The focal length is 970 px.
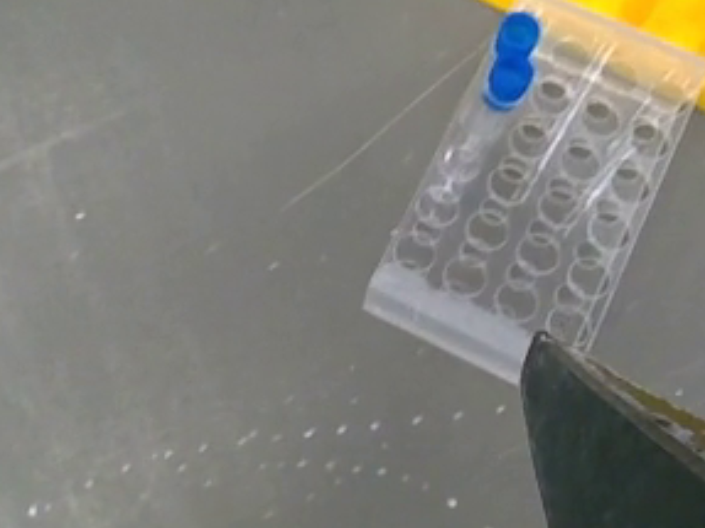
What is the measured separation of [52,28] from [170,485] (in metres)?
0.194

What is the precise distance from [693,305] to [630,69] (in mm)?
91

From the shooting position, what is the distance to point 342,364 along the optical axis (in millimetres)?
357

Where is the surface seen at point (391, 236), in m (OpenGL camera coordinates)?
(0.014, 0.010, -0.372)

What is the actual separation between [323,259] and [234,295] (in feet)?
0.120

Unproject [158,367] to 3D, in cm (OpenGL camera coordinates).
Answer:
(-7.2, -3.8, -35.4)

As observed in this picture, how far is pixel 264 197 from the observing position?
1.227ft

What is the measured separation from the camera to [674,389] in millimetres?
362

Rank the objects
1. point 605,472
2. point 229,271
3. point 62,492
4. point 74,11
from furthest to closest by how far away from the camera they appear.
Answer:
point 74,11, point 229,271, point 62,492, point 605,472

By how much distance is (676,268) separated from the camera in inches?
14.76

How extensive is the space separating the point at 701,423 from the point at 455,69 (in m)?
0.298

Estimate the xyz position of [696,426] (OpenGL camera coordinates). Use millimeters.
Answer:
(39, -18, -113)

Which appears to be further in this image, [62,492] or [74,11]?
[74,11]

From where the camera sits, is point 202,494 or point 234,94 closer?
point 202,494

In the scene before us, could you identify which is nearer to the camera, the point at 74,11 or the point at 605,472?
the point at 605,472

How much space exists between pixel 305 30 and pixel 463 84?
68mm

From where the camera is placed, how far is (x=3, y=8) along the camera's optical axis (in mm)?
392

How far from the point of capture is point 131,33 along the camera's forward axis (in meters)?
0.391

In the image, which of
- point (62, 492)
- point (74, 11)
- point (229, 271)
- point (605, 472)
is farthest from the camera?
point (74, 11)

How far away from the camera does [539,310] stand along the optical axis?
334 mm

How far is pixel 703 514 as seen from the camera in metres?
0.095

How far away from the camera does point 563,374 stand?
0.447ft

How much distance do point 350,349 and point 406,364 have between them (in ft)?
0.070
